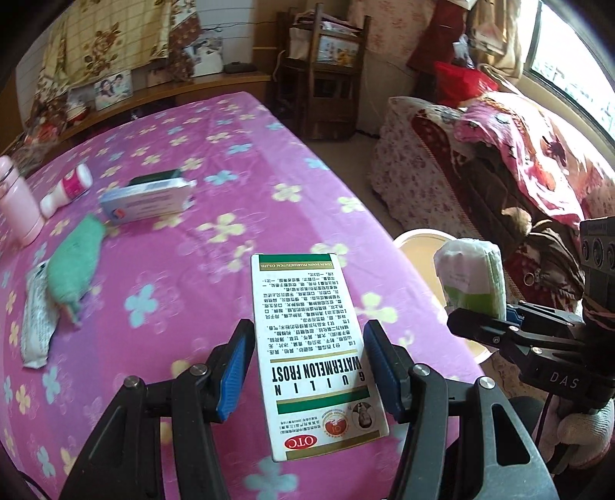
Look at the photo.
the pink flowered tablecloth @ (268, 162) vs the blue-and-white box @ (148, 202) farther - the pink flowered tablecloth
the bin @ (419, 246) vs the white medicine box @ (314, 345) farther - the bin
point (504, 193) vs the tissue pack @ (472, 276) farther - point (504, 193)
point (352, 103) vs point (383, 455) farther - point (352, 103)
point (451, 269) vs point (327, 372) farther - point (451, 269)
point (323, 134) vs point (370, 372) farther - point (323, 134)
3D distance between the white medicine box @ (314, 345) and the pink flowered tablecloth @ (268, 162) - 12 inches
